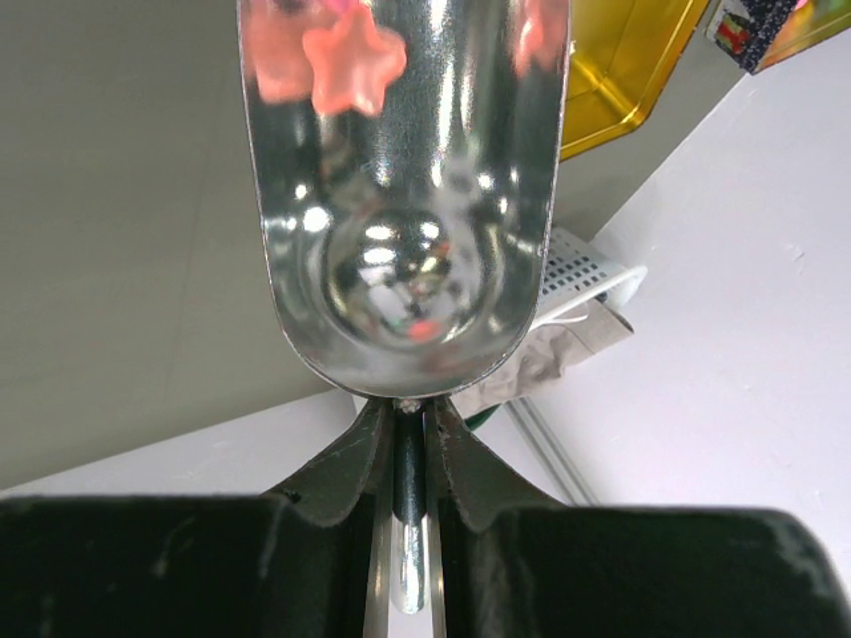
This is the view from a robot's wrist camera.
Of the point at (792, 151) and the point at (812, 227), the point at (792, 151) is lower.
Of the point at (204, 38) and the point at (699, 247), the point at (699, 247) is higher.
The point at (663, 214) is 1.7 inches above the work surface.
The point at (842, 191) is 5.9 inches above the work surface.
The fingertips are 7.5 inches off the work surface.
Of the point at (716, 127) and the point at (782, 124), the point at (716, 127) is lower.
